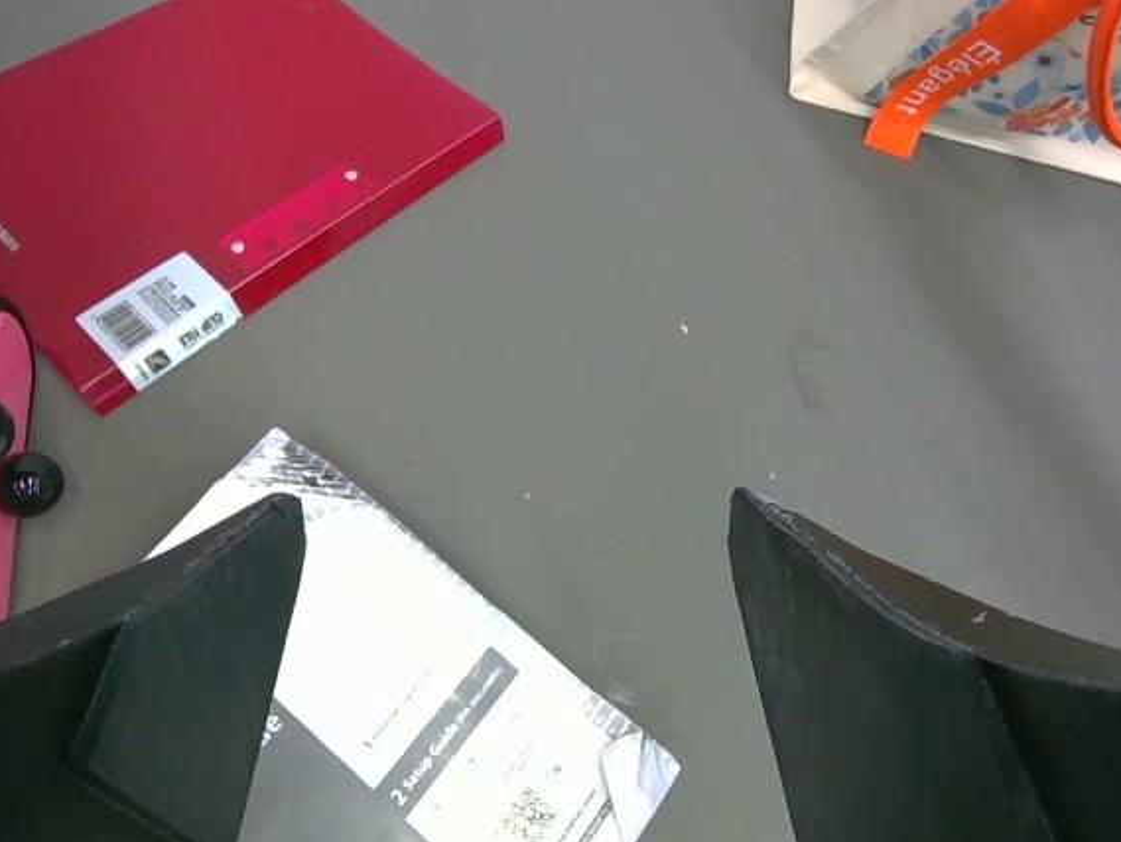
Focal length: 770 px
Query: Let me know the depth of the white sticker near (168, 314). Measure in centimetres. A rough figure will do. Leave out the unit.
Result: 42
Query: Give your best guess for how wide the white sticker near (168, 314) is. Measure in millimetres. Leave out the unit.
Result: 69
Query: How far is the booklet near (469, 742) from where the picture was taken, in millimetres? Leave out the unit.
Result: 353
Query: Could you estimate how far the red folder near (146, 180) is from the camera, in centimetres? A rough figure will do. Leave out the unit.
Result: 46
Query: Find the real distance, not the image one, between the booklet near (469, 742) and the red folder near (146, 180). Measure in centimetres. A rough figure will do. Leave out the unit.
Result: 37
